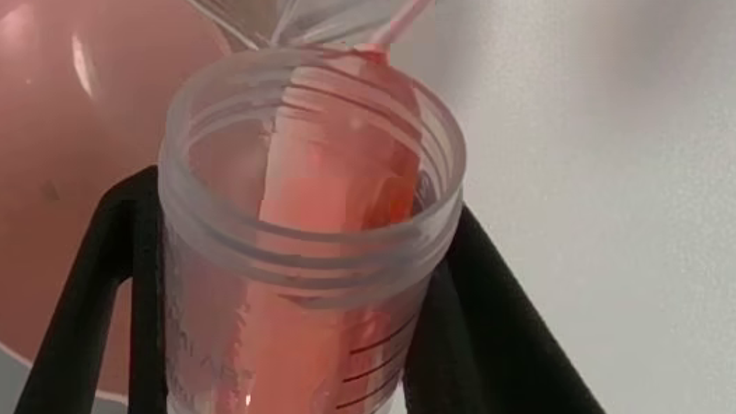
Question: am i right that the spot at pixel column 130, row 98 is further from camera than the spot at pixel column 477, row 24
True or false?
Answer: True.

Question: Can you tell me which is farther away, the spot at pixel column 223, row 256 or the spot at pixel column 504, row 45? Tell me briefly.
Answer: Looks like the spot at pixel column 504, row 45.

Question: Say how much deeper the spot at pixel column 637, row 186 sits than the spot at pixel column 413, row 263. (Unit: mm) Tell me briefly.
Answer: By about 145 mm.

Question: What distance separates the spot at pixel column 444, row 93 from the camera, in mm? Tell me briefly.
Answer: 254 mm.

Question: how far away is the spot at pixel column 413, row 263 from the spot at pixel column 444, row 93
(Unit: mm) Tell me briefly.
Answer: Somewhere around 158 mm.

